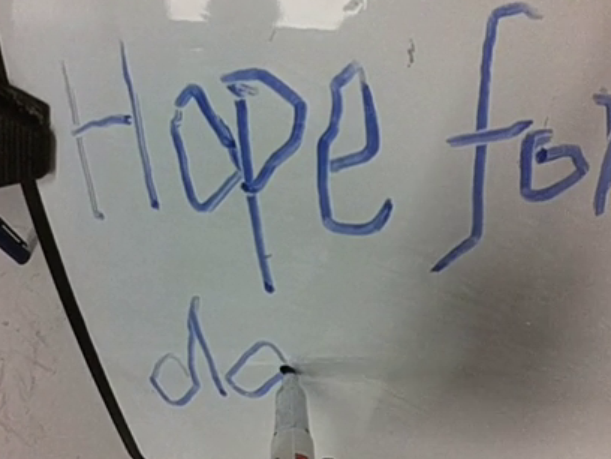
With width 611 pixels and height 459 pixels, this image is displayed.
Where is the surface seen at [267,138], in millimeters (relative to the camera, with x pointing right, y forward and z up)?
(-8, 111, 20)

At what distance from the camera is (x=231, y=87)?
10.7cm

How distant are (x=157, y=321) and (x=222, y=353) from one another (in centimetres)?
2.1

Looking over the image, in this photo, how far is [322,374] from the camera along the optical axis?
0.142m

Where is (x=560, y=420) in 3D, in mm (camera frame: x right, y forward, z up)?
(76, 133, -56)

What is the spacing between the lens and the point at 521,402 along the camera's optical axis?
0.434 ft

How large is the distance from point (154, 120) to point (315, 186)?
0.132ft

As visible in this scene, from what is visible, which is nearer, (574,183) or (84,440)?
(574,183)

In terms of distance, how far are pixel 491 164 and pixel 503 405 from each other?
0.240 ft

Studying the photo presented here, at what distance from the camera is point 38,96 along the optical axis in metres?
0.119

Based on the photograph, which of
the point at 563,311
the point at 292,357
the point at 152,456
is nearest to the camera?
the point at 563,311

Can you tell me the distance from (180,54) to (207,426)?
122 mm

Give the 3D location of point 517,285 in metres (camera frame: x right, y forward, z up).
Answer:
(0.050, 0.115, -0.013)

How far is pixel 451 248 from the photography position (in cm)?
11.4

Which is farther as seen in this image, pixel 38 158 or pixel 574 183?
pixel 38 158

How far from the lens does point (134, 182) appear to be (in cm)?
12.4

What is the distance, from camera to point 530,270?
112 millimetres

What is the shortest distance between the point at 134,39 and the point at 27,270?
0.258 m

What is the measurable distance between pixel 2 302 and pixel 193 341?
0.224 metres

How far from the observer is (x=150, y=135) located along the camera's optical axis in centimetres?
11.7

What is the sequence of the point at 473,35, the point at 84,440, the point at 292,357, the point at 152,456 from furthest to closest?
the point at 84,440
the point at 152,456
the point at 292,357
the point at 473,35

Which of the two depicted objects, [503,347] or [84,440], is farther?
[84,440]

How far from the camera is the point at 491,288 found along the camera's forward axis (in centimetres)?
11.7
